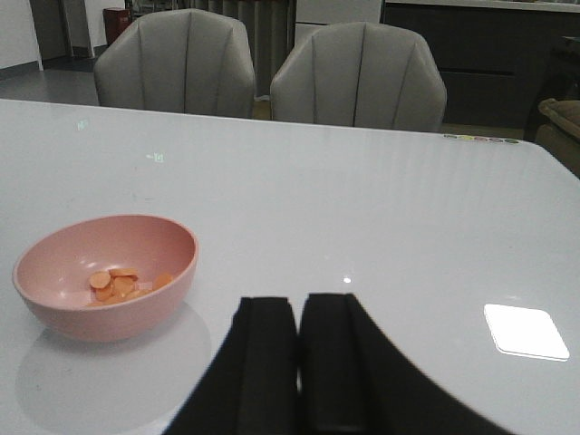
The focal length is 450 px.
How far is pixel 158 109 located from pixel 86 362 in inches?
46.26

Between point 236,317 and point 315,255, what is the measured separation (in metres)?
0.362

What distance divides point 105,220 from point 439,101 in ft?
3.159

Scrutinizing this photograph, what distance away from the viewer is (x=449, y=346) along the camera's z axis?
35.5cm

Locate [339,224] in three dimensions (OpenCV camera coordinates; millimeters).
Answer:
(62, 21, 528)

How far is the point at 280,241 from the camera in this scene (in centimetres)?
48.7

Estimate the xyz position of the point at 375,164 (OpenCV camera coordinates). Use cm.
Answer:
(13.9, -6.7, 70.6)

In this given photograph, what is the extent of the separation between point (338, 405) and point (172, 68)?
1.413 meters

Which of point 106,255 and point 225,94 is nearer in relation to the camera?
point 106,255

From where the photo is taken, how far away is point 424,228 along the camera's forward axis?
525 millimetres

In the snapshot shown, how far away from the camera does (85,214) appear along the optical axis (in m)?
0.527

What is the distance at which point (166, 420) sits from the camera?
0.938ft

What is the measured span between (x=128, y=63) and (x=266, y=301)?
1.369 meters

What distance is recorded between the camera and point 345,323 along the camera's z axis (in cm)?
10.4

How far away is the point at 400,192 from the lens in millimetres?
613

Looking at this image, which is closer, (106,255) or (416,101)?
(106,255)

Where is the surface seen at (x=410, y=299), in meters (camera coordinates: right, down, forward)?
(0.112, 0.084, 0.406)

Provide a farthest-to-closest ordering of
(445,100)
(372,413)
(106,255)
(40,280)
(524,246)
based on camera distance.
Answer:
1. (445,100)
2. (524,246)
3. (106,255)
4. (40,280)
5. (372,413)

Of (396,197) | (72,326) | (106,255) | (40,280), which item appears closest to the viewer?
(72,326)

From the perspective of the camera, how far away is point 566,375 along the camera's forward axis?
0.333 meters

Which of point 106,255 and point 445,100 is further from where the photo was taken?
point 445,100

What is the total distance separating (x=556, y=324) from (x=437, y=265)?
11.5 cm

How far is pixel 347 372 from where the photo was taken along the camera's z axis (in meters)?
0.088
